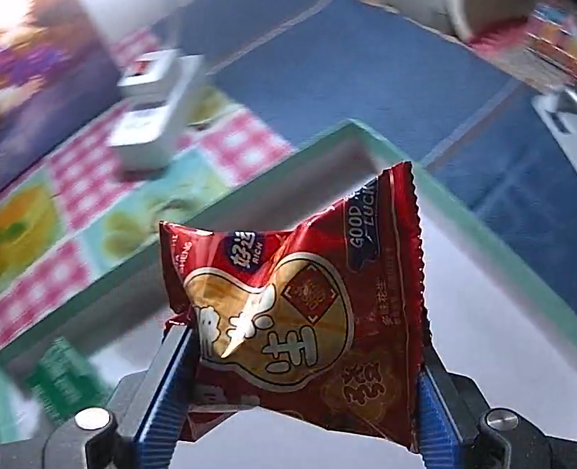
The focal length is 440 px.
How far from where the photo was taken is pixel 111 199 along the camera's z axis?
322 millimetres

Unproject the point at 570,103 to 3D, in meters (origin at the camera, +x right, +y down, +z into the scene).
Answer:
(0.202, -0.092, 0.256)

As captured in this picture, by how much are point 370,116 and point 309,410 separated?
0.820 feet

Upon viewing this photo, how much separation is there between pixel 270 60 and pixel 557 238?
0.280 metres

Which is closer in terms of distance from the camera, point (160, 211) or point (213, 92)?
point (160, 211)

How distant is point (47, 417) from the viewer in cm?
23.1

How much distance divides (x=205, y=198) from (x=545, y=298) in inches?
8.71

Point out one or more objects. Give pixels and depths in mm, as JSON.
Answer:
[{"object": "tray", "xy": [511, 265], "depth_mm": 195}, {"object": "red peanut snack bag", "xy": [312, 308], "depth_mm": 99}]

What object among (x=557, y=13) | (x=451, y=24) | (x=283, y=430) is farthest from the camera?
(x=451, y=24)

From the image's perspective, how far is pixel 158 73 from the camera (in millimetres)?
310

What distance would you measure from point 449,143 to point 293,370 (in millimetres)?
228

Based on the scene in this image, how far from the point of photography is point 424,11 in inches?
16.83

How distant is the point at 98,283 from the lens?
0.245m

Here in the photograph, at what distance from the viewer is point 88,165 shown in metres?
0.354

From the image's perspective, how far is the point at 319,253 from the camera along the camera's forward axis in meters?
0.102

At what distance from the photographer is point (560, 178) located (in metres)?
0.238

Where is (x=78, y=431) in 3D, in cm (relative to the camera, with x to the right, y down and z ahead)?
(-3.9, 3.7, 6.9)

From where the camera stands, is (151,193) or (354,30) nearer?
(151,193)
